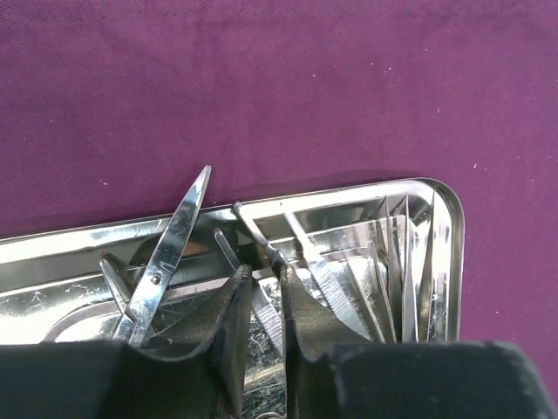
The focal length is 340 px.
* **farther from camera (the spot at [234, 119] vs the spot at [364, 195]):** the spot at [364, 195]
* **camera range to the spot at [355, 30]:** 15 cm
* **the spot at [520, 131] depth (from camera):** 20 cm
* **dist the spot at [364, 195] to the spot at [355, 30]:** 8 cm
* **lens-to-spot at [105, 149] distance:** 13 cm
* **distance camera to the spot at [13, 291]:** 12 cm
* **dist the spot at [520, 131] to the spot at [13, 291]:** 26 cm
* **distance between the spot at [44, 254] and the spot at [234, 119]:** 9 cm
